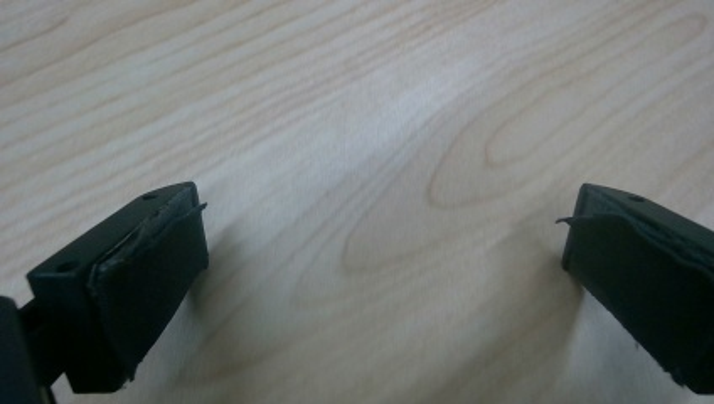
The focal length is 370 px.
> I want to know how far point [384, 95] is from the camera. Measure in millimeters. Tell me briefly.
Somewhere near 118 millimeters.
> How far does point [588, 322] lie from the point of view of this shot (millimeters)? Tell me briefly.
Roughly 93 millimeters.
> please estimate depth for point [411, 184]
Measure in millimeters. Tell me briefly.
Looks like 107 millimeters.
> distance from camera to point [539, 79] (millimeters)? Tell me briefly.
Depth: 121 millimeters.
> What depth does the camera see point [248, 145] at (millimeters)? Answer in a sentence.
It's about 112 millimeters away.
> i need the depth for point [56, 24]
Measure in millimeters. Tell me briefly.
About 129 millimeters.
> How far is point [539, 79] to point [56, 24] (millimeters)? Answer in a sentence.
My estimate is 169 millimeters.
